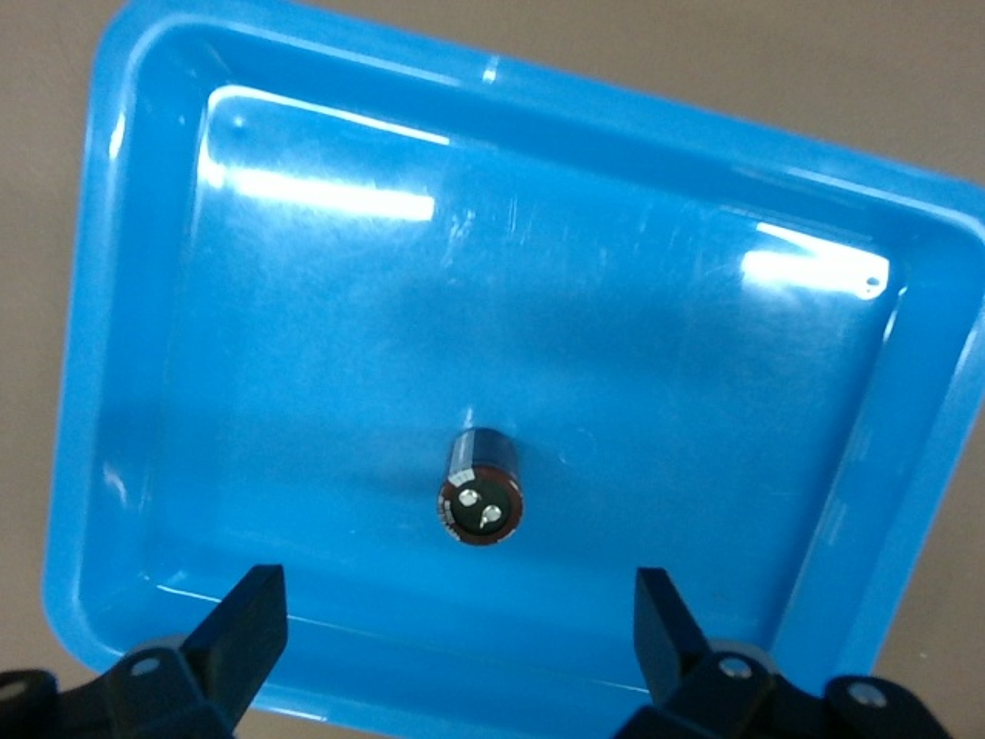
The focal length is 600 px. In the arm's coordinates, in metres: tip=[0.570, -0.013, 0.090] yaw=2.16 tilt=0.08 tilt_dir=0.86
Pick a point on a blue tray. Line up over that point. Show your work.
Blue tray: at (139, 308)
Spot straight below the gripper: (465, 531)
Gap right in the picture ~ -0.122 m
Gap up in the picture ~ 0.078 m
Picture right, in the arm's axes = (cos(yaw), sin(yaw)) = (cos(2.16), sin(2.16)) = (-0.556, 0.831)
Picture up, in the arm's axes = (-sin(yaw), cos(yaw)) = (-0.831, -0.556)
Move = gap right * picture right + gap up * picture up = -0.122 * (-0.556, 0.831) + 0.078 * (-0.831, -0.556) = (0.003, -0.145) m
Goal = tip + move = (0.570, -0.013) + (0.003, -0.145) = (0.573, -0.158) m
Distance to move = sqrt(0.003**2 + (-0.145)**2) = 0.145 m
Already lined up (within 0.02 m)? 0.145 >= 0.02, so no
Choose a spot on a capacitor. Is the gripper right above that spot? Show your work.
Capacitor: at (482, 490)
Spot straight below the gripper: (465, 531)
Gap right in the picture ~ 0.006 m
Gap up in the picture ~ 0.015 m
Picture right, in the arm's axes = (cos(yaw), sin(yaw)) = (cos(2.16), sin(2.16)) = (-0.556, 0.831)
Picture up, in the arm's axes = (-sin(yaw), cos(yaw)) = (-0.831, -0.556)
Move = gap right * picture right + gap up * picture up = 0.006 * (-0.556, 0.831) + 0.015 * (-0.831, -0.556) = (-0.016, -0.003) m
Goal = tip + move = (0.570, -0.013) + (-0.016, -0.003) = (0.554, -0.016) m
Distance to move = sqrt((-0.016)**2 + (-0.003)**2) = 0.016 m
Lined up (within 0.02 m)? 0.016 < 0.02, so yes
